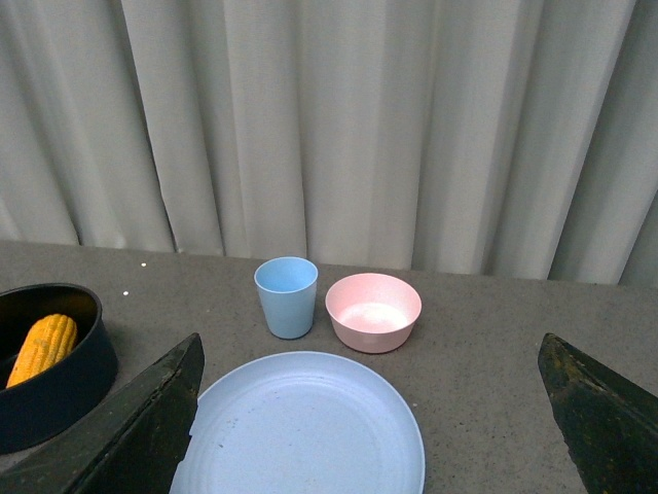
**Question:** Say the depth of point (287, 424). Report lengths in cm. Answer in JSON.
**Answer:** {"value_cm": 40.2}

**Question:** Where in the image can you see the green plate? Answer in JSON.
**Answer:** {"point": null}

